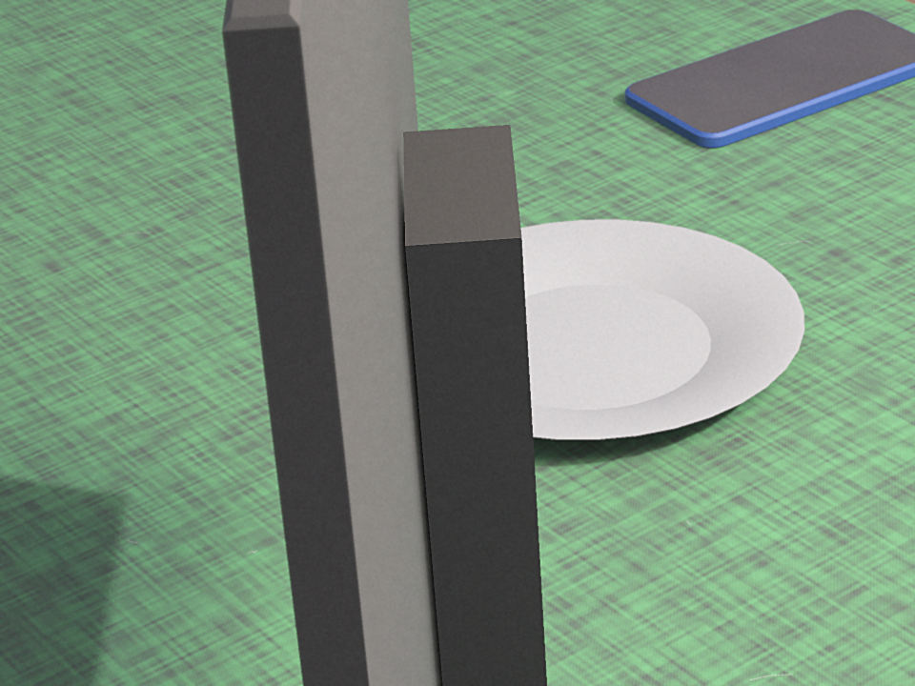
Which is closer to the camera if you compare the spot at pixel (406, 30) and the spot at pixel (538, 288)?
The spot at pixel (406, 30)
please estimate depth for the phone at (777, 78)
1.203 metres
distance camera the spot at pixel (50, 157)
1.197 metres
